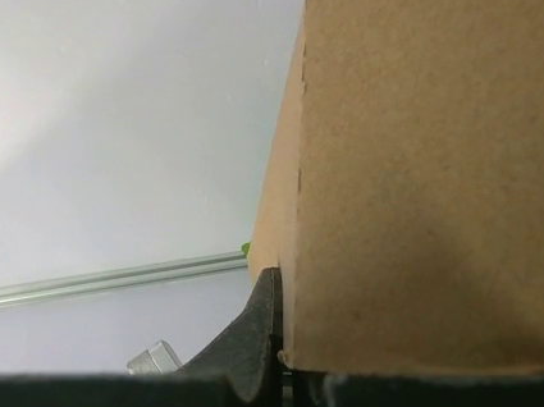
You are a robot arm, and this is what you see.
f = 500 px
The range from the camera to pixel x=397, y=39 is 9.0 centimetres.
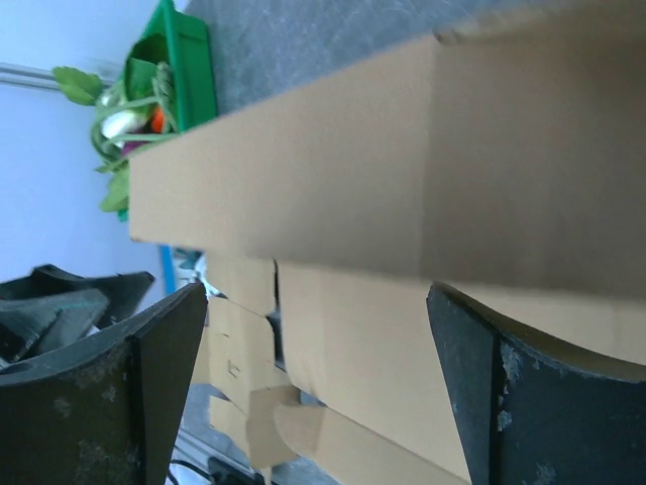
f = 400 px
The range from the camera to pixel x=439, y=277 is 9.0 centimetres.
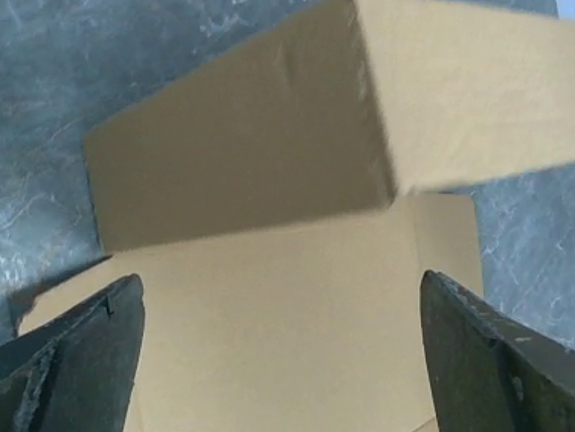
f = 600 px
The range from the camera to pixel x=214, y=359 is 33.9 centimetres.
